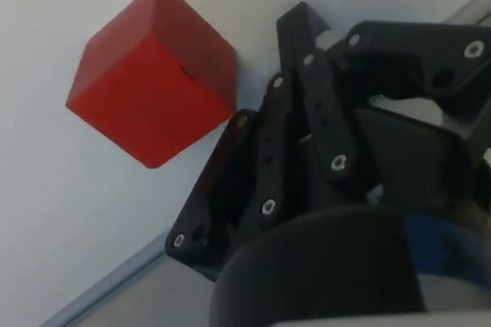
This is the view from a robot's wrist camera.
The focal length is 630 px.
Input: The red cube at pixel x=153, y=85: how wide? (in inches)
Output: about 2.6 in
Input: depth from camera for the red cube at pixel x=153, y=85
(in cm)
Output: about 23.9 cm
